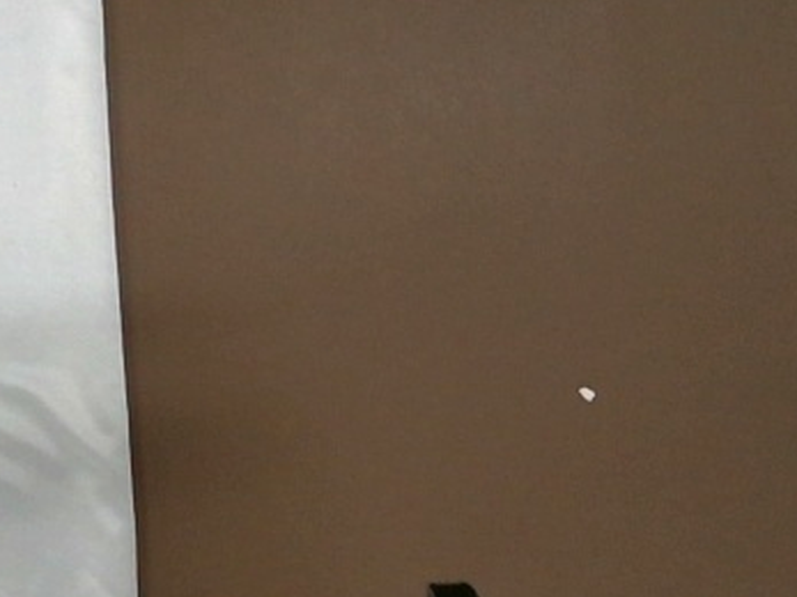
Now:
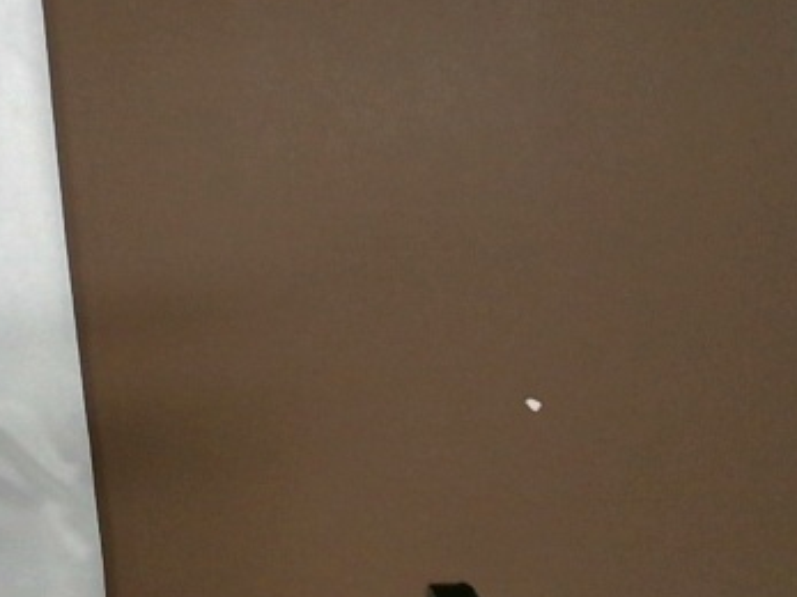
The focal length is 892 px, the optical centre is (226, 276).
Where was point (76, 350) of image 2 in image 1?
[119, 318]
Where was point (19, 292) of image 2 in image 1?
[62, 256]
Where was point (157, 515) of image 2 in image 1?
[194, 492]
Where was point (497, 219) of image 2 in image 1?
[560, 200]
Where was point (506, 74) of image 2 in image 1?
[576, 51]
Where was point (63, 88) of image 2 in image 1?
[117, 46]
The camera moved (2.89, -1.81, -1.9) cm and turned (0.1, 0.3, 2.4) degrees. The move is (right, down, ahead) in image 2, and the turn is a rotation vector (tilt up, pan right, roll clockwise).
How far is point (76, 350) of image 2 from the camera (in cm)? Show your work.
Same point in image 1: (119, 318)
Lens distortion: small
Without the rotation = (119, 318) rotated by (-0.1, -0.3, -2.4) degrees = (116, 324)
Disparity in x = 116 − 76 = 40 px
Pixels from centre = 116 − 226 = -110 px
Depth = (focal length × move right − pixels from centre × move ahead) / disparity = (892 × 2.89 − (-110) × (-1.9)) / 40 = (2577.88 − 209) / 40 = 2368.88 / 40 = 59.2 cm
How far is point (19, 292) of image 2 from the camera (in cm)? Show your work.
Same point in image 1: (62, 256)
Lens distortion: small
Without the rotation = (62, 256) rotated by (-0.1, -0.3, -2.4) degrees = (57, 265)
Disparity in x = 57 − 19 = 38 px
Pixels from centre = 57 − 226 = -169 px
Depth = (focal length × move right − pixels from centre × move ahead) / disparity = (892 × 2.89 − (-169) × (-1.9)) / 38 = (2577.88 − 321.1) / 38 = 2256.78 / 38 = 59.4 cm
